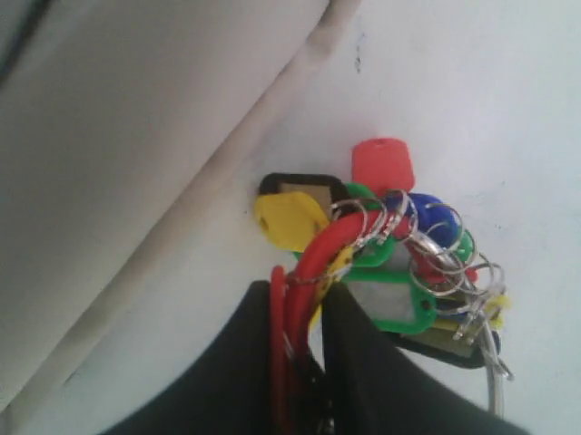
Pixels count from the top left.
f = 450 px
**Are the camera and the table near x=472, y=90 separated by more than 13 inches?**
nope

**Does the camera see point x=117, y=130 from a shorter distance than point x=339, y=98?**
yep

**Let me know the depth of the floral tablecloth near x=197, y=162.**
not in this picture

